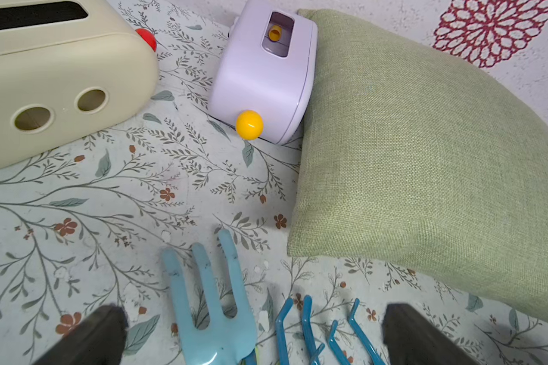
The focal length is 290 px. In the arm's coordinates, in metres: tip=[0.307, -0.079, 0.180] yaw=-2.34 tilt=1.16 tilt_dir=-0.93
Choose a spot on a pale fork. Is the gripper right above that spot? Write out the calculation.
Pale fork: pixel (212, 329)
Where the gripper would land: (189, 363)
Gap right in the image ≈ 0.014 m
Gap up in the image ≈ 0.021 m
Image right, in the arm's axes = (cos(yaw), sin(yaw)) = (cos(-2.34), sin(-2.34)) = (-0.696, -0.718)
Image up, in the arm's axes = (-sin(yaw), cos(yaw)) = (0.718, -0.696)
Move = gap right * image right + gap up * image up = 0.014 * (-0.696, -0.718) + 0.021 * (0.718, -0.696) = (0.005, -0.025) m
Target = tip + move = (0.307, -0.079) + (0.005, -0.025) = (0.312, -0.104) m
Length of the move = sqrt(0.005^2 + (-0.025)^2) = 0.025 m
Lined up (within 0.02 m)? 0.025 >= 0.02, so no
